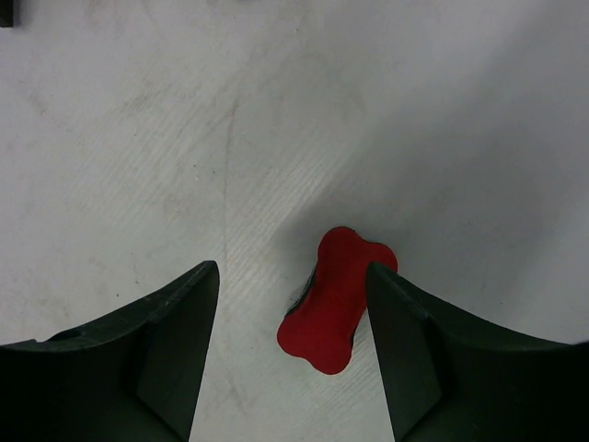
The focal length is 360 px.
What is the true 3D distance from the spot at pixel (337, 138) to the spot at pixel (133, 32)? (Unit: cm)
13.1 centimetres.

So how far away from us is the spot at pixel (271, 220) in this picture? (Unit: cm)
19.9 centimetres.

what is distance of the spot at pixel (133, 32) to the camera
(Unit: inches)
8.0 inches.

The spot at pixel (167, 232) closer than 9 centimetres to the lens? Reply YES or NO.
NO.

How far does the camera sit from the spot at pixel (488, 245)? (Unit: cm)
17.8 centimetres.

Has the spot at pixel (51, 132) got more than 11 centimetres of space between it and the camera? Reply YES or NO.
YES.

